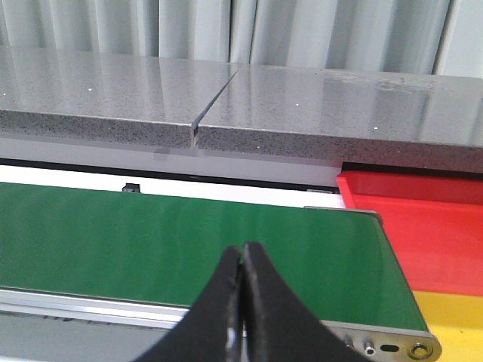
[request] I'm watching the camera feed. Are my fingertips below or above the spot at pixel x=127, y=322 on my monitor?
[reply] Above.
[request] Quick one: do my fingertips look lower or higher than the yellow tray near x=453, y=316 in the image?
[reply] Higher.
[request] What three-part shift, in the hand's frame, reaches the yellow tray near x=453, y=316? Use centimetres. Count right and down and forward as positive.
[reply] +19.0, +17.0, +17.5
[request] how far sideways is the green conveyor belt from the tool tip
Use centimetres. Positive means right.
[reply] -10.1
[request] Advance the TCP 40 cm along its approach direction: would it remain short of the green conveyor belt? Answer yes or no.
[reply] No.
